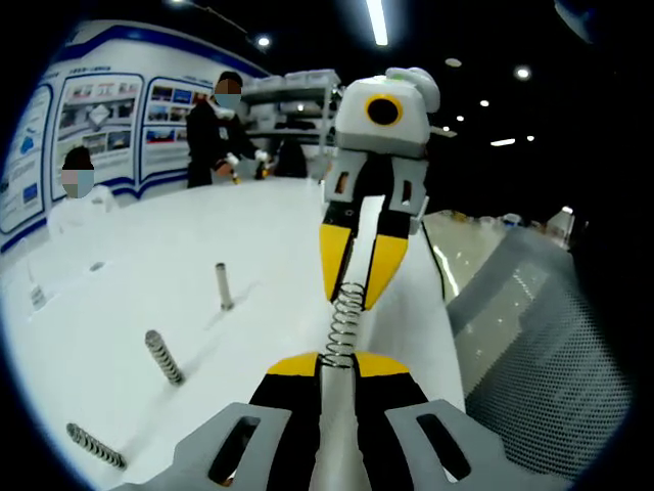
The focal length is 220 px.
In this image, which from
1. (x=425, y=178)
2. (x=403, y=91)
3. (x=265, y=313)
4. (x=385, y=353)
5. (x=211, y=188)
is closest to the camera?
(x=403, y=91)

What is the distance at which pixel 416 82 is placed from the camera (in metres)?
0.124

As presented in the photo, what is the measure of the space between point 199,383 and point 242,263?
0.222 m

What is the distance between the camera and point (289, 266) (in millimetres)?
344

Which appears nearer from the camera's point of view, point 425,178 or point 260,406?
point 260,406

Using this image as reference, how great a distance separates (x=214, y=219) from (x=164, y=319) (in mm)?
402

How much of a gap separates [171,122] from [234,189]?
63.46 inches

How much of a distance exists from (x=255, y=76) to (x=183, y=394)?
3.675 m

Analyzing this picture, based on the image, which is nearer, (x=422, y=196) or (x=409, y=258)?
(x=422, y=196)

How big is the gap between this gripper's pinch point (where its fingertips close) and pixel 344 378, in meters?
0.076

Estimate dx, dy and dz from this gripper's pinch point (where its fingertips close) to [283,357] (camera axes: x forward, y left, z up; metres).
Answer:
(0.067, 0.049, -0.041)

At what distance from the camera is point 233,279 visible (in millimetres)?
289

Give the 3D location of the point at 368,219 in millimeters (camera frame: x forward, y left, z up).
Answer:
(679, -115, 100)

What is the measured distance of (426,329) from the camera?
234 millimetres

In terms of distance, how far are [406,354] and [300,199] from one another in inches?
29.72

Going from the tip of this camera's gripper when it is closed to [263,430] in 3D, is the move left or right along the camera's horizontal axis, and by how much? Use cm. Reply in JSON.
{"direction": "left", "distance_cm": 2.4}

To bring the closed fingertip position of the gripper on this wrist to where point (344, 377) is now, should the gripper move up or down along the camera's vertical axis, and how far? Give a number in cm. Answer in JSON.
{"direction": "down", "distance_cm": 5.4}

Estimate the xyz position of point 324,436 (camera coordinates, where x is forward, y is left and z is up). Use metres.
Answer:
(0.115, 0.006, -0.135)

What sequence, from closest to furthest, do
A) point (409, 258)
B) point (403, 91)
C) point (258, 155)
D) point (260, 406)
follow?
1. point (260, 406)
2. point (403, 91)
3. point (409, 258)
4. point (258, 155)

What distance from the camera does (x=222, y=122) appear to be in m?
1.162

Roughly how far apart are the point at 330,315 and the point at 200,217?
50.5 centimetres

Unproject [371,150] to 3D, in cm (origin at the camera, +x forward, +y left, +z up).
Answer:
(16.5, -3.3, 8.3)

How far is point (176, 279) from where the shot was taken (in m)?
0.260

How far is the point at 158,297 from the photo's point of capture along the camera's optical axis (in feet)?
0.714

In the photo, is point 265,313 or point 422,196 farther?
point 265,313

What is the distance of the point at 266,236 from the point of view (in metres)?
0.450

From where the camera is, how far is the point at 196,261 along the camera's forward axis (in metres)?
0.316
